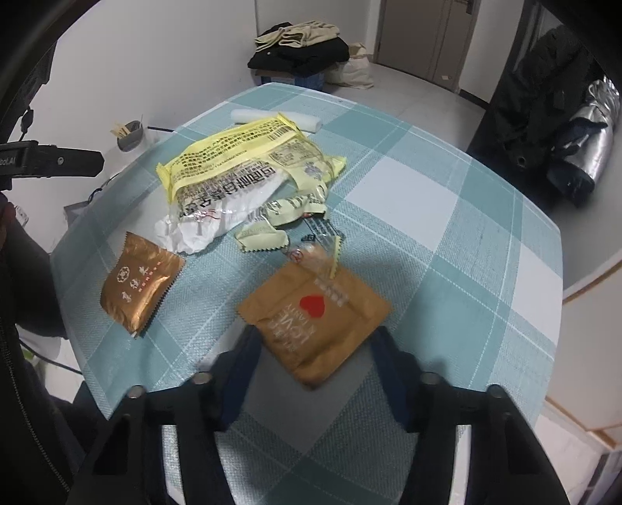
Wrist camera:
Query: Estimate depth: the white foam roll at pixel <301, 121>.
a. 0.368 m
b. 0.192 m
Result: b
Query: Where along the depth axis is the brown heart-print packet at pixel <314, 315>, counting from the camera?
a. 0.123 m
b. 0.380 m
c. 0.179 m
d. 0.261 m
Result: a
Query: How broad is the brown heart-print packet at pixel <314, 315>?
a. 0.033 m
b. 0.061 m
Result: b
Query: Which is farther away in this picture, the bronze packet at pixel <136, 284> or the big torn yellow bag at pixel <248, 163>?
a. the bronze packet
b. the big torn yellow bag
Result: b
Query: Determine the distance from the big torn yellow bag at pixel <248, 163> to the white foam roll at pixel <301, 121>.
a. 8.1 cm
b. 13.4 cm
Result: a
